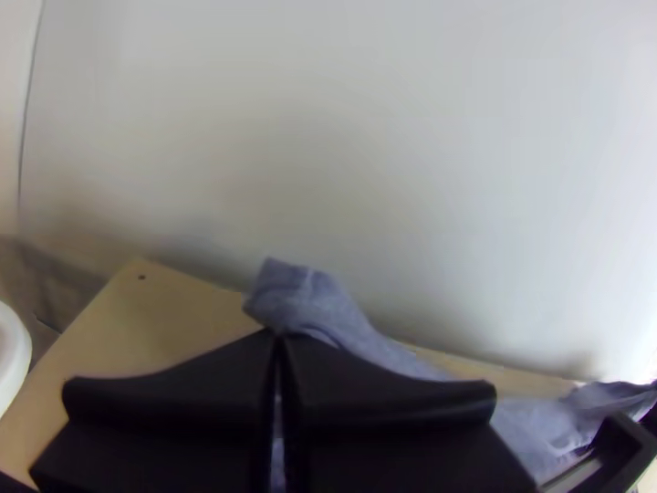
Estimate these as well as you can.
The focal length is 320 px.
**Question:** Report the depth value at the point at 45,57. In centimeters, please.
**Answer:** Roughly 26.6 centimeters from the viewpoint.

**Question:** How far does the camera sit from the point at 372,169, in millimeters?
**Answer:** Approximately 361 millimeters.

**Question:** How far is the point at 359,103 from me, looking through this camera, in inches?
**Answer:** I'd estimate 12.9 inches.

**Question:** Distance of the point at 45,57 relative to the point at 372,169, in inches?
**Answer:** It's about 20.8 inches.

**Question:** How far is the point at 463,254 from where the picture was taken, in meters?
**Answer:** It's about 0.411 meters away.

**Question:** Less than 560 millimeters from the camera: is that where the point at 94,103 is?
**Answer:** Yes

